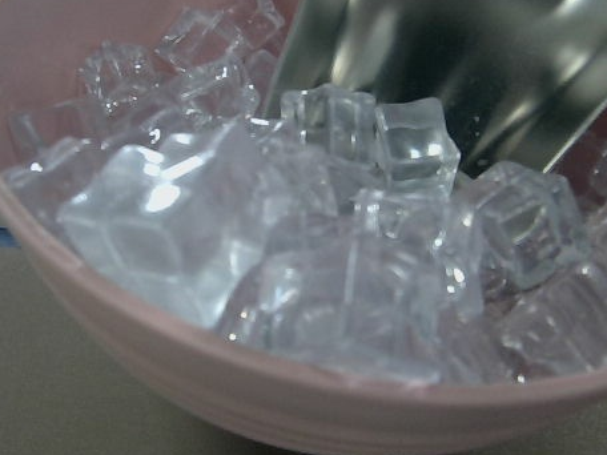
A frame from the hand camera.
| depth reading for the spot at (17, 343) | 21.0 cm. |
| the spot at (430, 36)–the spot at (384, 97) distance | 2.3 cm. |
| viewer distance to the spot at (384, 97) | 19.6 cm. |
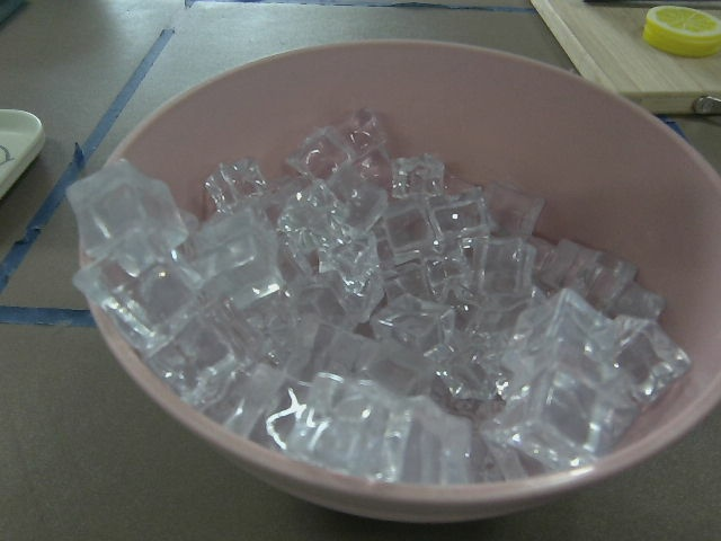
| depth reading for the spot at (259, 401) | 13.5 cm. |
| the spot at (85, 92)–the spot at (178, 148) distance | 25.5 cm. |
| viewer distance to the spot at (350, 107) | 24.3 cm. |
